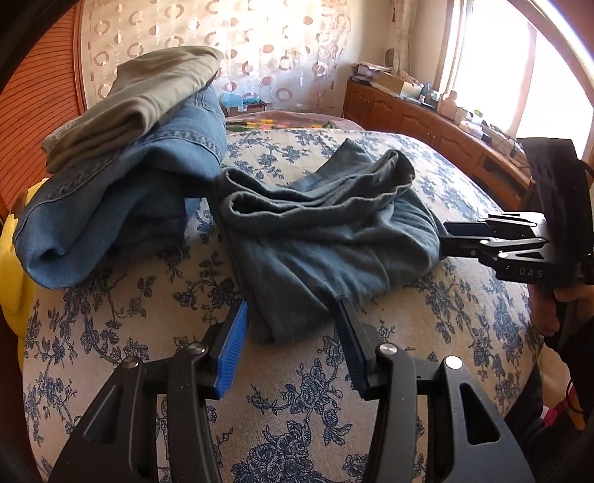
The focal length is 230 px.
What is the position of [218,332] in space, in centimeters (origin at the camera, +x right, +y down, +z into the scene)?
(-3.0, 3.4, 8.7)

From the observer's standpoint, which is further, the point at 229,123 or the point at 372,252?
the point at 229,123

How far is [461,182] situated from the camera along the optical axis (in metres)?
0.320

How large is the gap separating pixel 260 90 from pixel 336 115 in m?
0.769

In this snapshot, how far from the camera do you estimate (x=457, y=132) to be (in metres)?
0.970

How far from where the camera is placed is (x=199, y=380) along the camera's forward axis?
0.063 metres

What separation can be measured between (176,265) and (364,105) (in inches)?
79.58

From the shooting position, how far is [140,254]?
0.460ft

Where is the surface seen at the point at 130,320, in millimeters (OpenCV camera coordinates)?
(-108, 47, 121)

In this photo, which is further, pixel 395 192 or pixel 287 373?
pixel 395 192

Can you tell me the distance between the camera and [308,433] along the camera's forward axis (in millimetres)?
92

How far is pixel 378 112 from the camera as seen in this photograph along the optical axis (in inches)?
58.88

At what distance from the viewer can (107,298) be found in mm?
128

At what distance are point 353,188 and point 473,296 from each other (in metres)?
0.150

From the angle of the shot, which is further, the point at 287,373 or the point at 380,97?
the point at 380,97

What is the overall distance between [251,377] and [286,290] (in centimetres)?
5.3

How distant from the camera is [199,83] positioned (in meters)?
0.153
